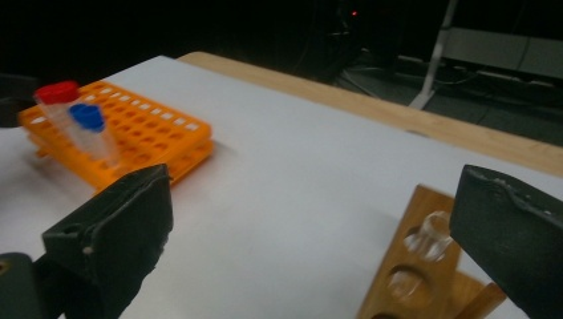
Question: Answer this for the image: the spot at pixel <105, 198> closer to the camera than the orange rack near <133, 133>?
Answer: yep

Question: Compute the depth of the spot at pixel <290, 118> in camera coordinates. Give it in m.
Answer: approx. 0.42 meters

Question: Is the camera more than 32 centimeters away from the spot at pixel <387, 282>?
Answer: nope

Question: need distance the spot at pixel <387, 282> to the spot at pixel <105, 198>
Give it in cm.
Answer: approx. 14 centimeters

